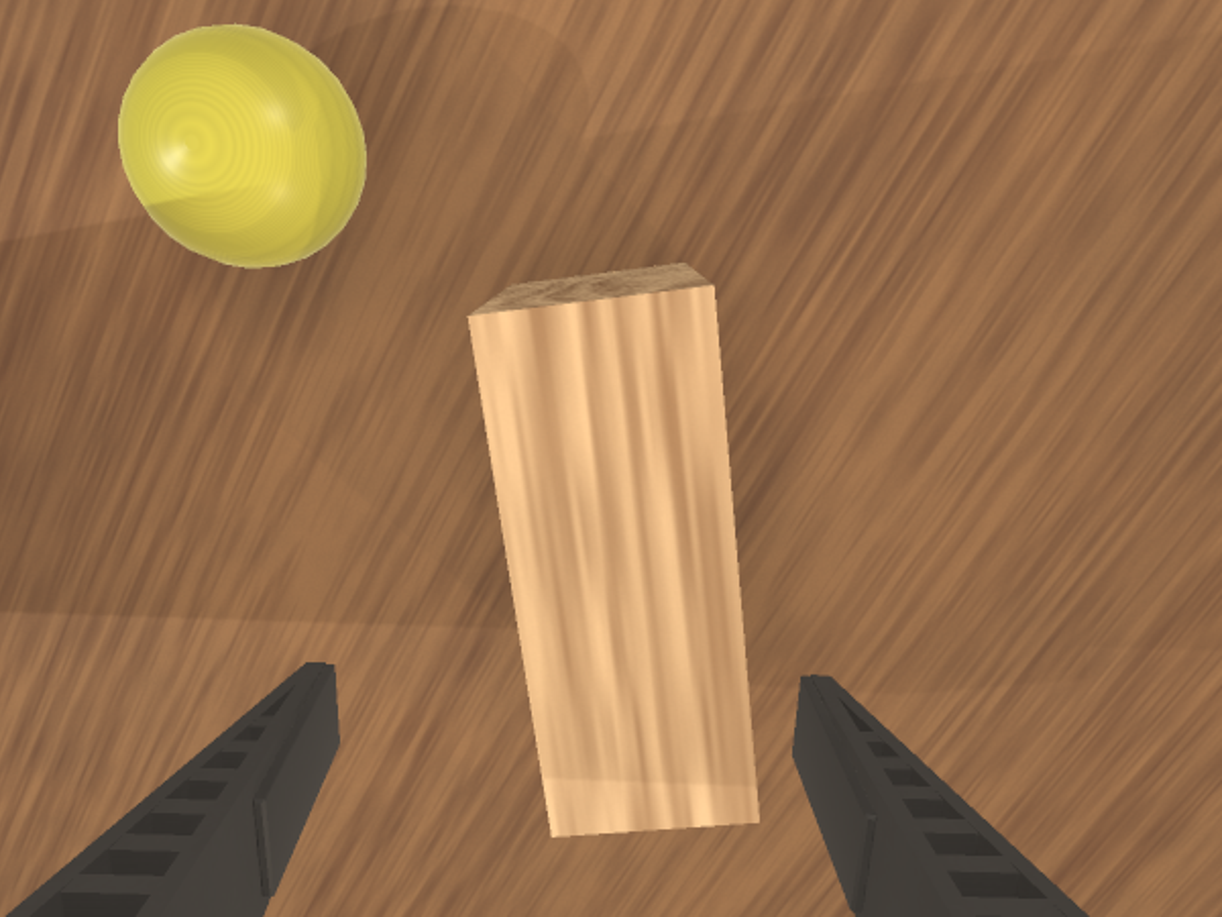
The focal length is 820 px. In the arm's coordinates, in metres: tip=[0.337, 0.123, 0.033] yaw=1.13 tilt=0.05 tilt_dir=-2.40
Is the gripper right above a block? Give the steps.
Block: at (622, 545)
Spot straight below the gripper: (579, 576)
Offset right in the picture ≈ 0.009 m
Offset up in the picture ≈ 0.009 m
Picture right, in the arm's axes = (cos(yaw), sin(yaw)) = (cos(1.13), sin(1.13)) = (0.427, 0.904)
Picture up, in the arm's axes = (-sin(yaw), cos(yaw)) = (-0.904, 0.427)
Move = offset right × picture right + offset up × picture up = 0.009 × (0.427, 0.904) + 0.009 × (-0.904, 0.427) = (-0.004, 0.012) m
Target = tip + move = (0.337, 0.123) + (-0.004, 0.012) = (0.333, 0.135) m
Distance to move = √((-0.004)² + 0.012²) = 0.013 m
Lined up (within 0.02 m)? 0.013 < 0.02, so yes
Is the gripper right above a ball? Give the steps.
Ball: at (243, 145)
Spot straight below the gripper: (579, 576)
Offset right in the picture ≈ -0.077 m
Offset up in the picture ≈ 0.090 m
Picture right, in the arm's axes = (cos(yaw), sin(yaw)) = (cos(1.13), sin(1.13)) = (0.427, 0.904)
Picture up, in the arm's axes = (-sin(yaw), cos(yaw)) = (-0.904, 0.427)
Move = offset right × picture right + offset up × picture up = -0.077 × (0.427, 0.904) + 0.090 × (-0.904, 0.427) = (-0.114, -0.031) m
Target = tip + move = (0.337, 0.123) + (-0.114, -0.031) = (0.223, 0.092) m
Distance to move = √((-0.114)² + (-0.031)²) = 0.118 m
Lined up (within 0.02 m)? 0.118 ≥ 0.02, so no
